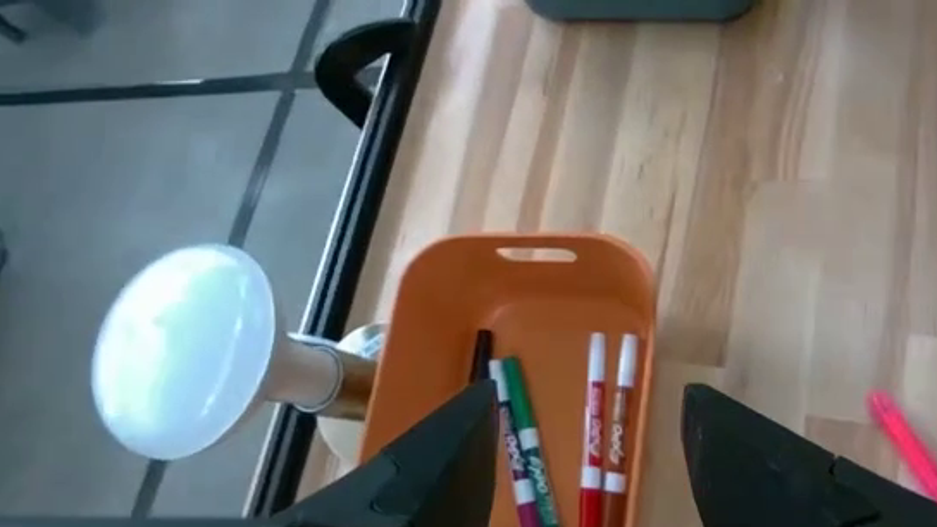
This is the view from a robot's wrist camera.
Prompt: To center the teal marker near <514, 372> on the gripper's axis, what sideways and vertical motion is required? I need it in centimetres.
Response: Go 3.3 centimetres to the left and 9.6 centimetres down.

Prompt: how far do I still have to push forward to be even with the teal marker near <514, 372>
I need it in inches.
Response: About 8.5 inches.

